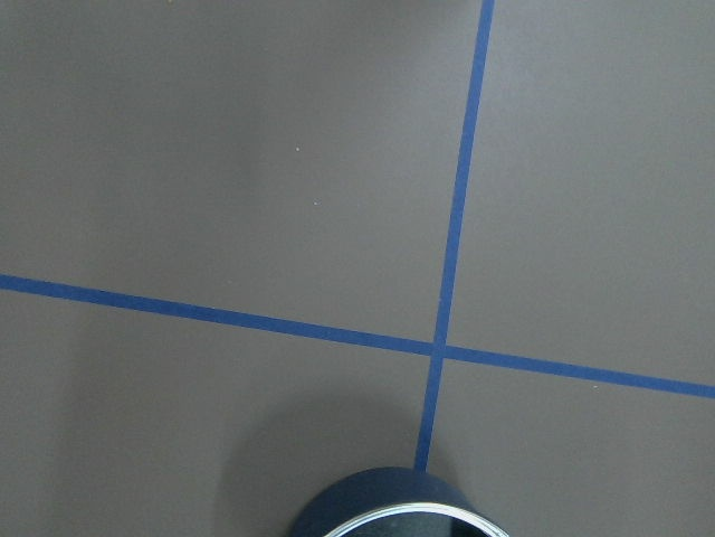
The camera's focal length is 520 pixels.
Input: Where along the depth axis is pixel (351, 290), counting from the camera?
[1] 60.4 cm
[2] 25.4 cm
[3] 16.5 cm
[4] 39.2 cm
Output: 4
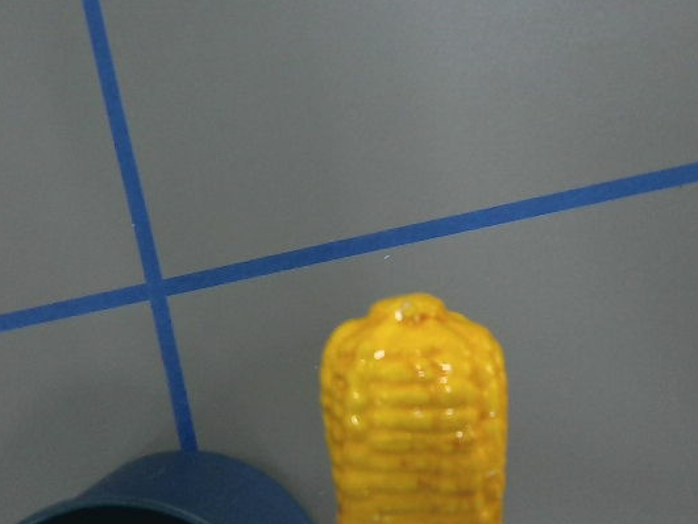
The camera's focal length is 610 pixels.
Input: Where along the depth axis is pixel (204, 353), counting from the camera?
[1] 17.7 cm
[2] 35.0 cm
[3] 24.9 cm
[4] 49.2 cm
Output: 2
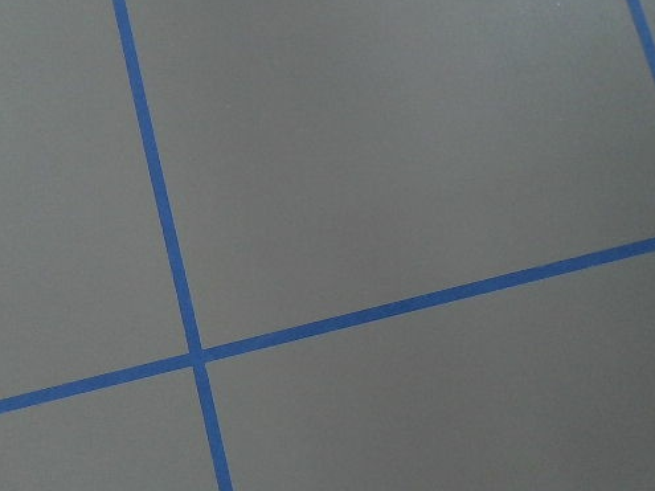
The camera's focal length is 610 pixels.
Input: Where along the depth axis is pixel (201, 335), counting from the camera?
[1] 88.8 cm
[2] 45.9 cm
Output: 2
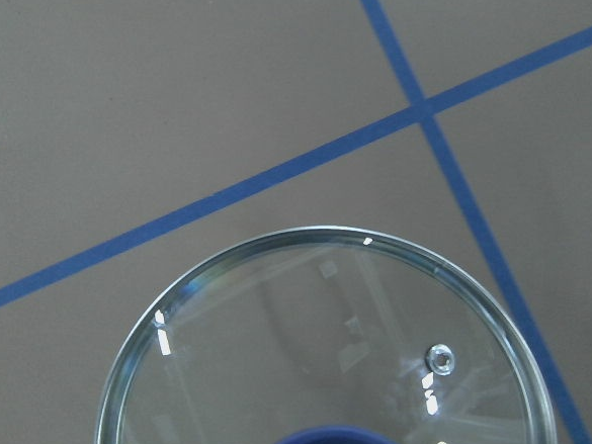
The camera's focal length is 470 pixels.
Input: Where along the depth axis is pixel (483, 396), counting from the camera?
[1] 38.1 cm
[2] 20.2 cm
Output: 2
